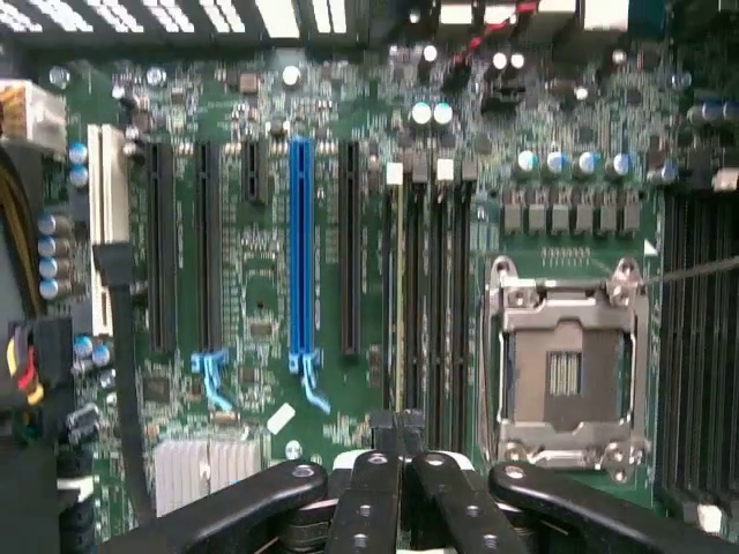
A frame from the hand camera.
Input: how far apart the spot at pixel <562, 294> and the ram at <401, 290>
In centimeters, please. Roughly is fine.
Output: 7 centimeters
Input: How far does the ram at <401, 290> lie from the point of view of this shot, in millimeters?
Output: 198 millimeters
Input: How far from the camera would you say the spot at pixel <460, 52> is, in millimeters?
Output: 193 millimeters
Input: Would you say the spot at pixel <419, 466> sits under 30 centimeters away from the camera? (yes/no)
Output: yes
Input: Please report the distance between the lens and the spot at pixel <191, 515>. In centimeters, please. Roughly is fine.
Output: 8 centimeters
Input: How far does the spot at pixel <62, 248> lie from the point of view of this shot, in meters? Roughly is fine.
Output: 0.20 meters
